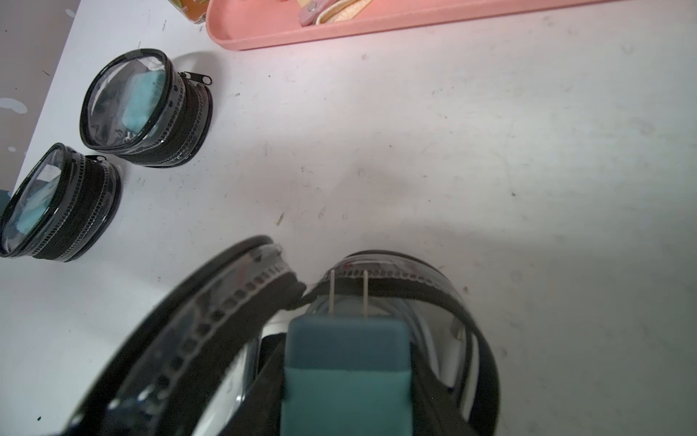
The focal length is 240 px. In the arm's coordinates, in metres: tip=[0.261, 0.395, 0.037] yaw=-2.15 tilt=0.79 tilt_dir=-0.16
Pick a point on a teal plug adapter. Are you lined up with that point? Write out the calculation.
Teal plug adapter: pixel (347, 340)
Going straight down, the gripper lands at: (347, 354)
Gap right in the picture ≈ 0.008 m
Gap up in the picture ≈ 0.009 m
Picture right, in the arm's axes = (cos(yaw), sin(yaw)) = (cos(-2.15), sin(-2.15)) = (-0.547, -0.837)
Picture up, in the arm's axes = (-sin(yaw), cos(yaw)) = (0.837, -0.547)
Move = gap right * picture right + gap up * picture up = 0.008 * (-0.547, -0.837) + 0.009 * (0.837, -0.547) = (0.003, -0.012) m
Target = tip + move = (0.261, 0.395) + (0.003, -0.012) = (0.264, 0.383) m
Distance to move = sqrt(0.003^2 + (-0.012)^2) = 0.012 m
Lined up (within 0.02 m)? 0.012 < 0.02, so yes
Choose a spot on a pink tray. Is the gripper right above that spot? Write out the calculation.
Pink tray: pixel (377, 25)
Going straight down, the gripper lands at: (347, 354)
Gap right in the picture ≈ 0.011 m
Gap up in the picture ≈ 0.162 m
Picture right, in the arm's axes = (cos(yaw), sin(yaw)) = (cos(-2.15), sin(-2.15)) = (-0.547, -0.837)
Picture up, in the arm's axes = (-sin(yaw), cos(yaw)) = (0.837, -0.547)
Move = gap right * picture right + gap up * picture up = 0.011 * (-0.547, -0.837) + 0.162 * (0.837, -0.547) = (0.130, -0.098) m
Target = tip + move = (0.261, 0.395) + (0.130, -0.098) = (0.391, 0.297) m
Distance to move = sqrt(0.130^2 + (-0.098)^2) = 0.163 m
Lined up (within 0.02 m)? 0.163 >= 0.02, so no
